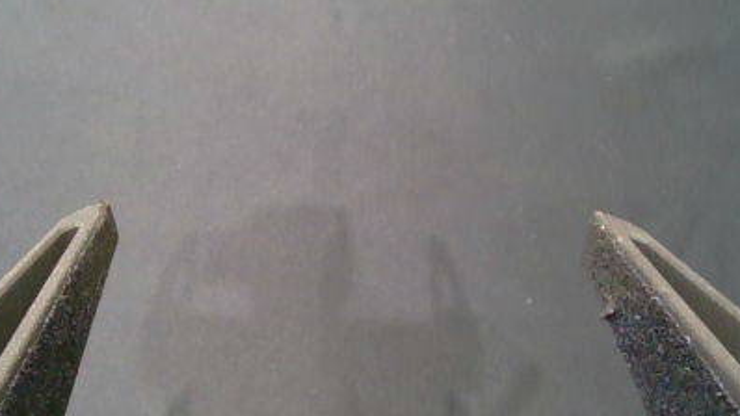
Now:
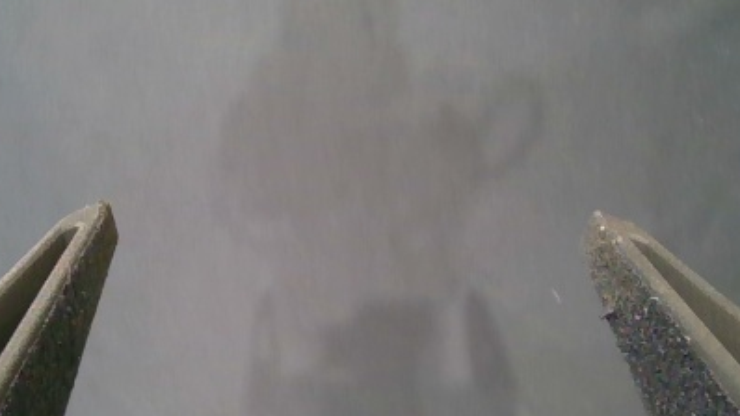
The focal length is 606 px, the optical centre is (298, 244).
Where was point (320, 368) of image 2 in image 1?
[234, 360]
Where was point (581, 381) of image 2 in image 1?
[560, 406]
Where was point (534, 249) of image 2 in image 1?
[503, 247]
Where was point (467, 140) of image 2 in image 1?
[431, 130]
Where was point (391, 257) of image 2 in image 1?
[338, 238]
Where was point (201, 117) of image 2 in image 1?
[144, 75]
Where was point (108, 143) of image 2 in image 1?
[31, 85]
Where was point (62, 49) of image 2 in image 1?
out of view
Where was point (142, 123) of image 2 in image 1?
[75, 71]
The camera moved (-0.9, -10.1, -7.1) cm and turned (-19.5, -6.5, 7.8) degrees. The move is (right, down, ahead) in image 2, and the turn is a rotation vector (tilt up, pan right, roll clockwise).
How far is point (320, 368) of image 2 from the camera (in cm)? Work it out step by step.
In image 1: (234, 360)
Lens distortion: small
Without the rotation = (234, 360) rotated by (19.5, 6.5, -7.8) degrees = (306, 155)
Parallax in y = 155 - 368 = -213 px
Pixels from centre = 155 - 244 = -89 px
Depth = (focal length · move down - pixels from centre · move ahead) / parallax = (606 · (-10.1) - (-89) · (-7.1)) / (-213) = (-6120.6 - 631.9) / (-213) = -6752.5 / (-213) = 31.7 cm
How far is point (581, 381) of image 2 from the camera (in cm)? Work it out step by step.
In image 1: (560, 406)
Lens distortion: small
Without the rotation = (560, 406) rotated by (19.5, 6.5, -7.8) degrees = (646, 157)
Parallax in y = 157 - 381 = -224 px
Pixels from centre = 157 - 244 = -87 px
Depth = (focal length · move down - pixels from centre · move ahead) / parallax = (606 · (-10.1) - (-87) · (-7.1)) / (-224) = (-6120.6 - 617.7) / (-224) = -6738.3 / (-224) = 30.1 cm
